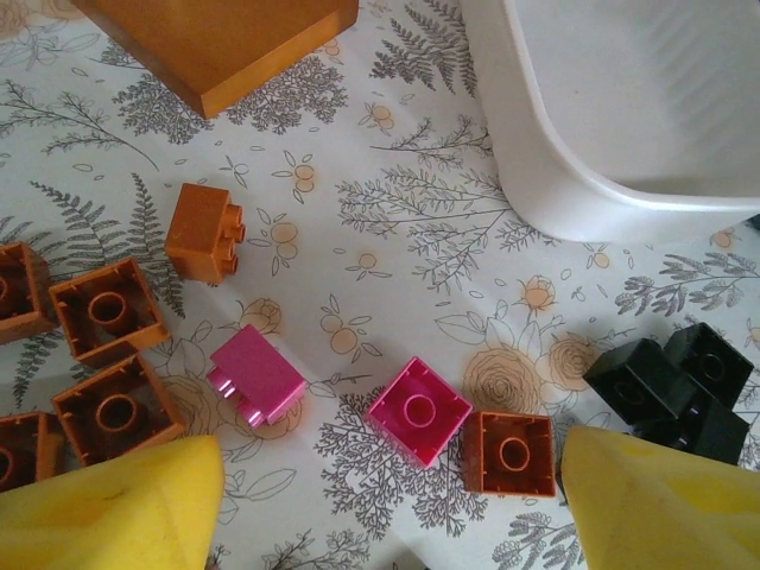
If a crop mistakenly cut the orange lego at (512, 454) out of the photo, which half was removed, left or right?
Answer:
Right
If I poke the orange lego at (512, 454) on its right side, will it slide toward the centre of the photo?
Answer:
Yes
